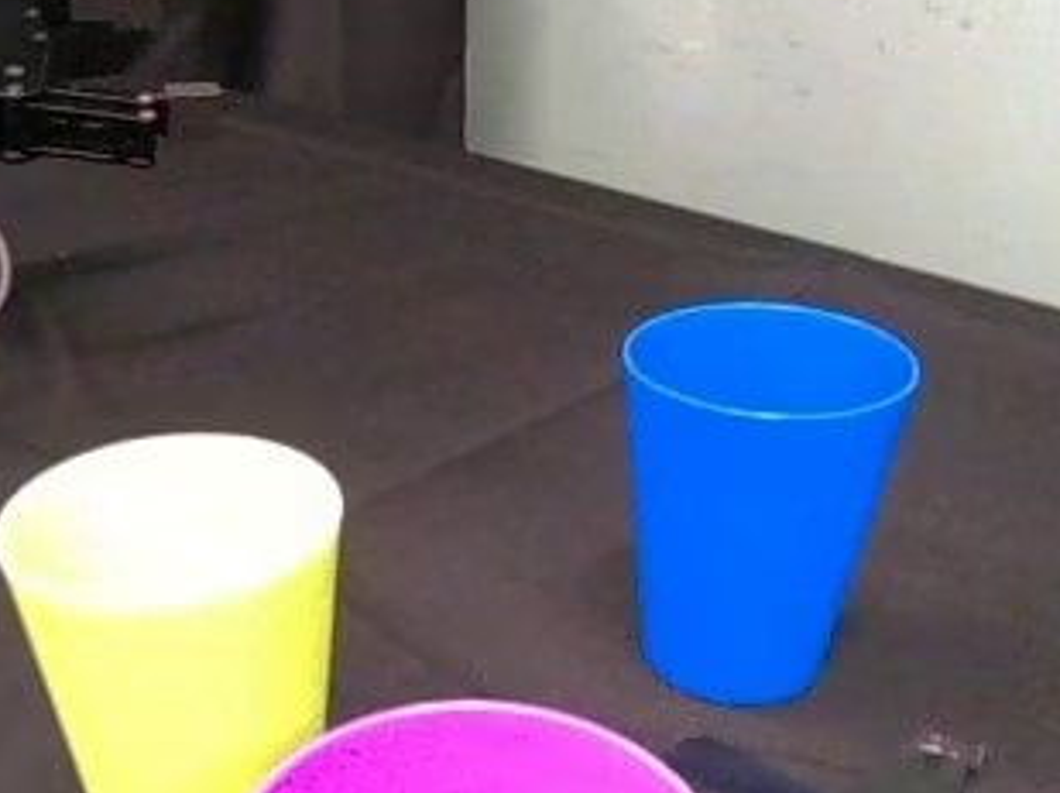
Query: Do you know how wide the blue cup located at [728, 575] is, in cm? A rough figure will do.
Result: 5 cm wide.
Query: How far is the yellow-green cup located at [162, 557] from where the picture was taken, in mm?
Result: Its depth is about 279 mm.
